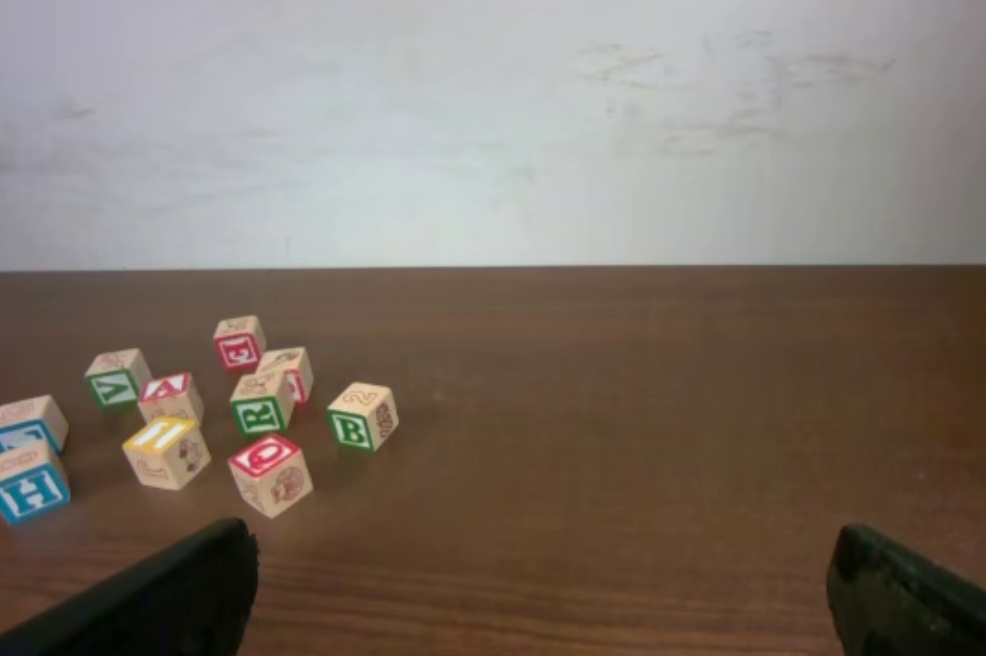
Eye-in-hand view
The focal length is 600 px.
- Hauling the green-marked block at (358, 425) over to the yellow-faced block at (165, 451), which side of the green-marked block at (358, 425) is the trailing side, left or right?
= right
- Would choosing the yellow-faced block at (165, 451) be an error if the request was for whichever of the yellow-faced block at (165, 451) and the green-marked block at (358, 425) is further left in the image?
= no
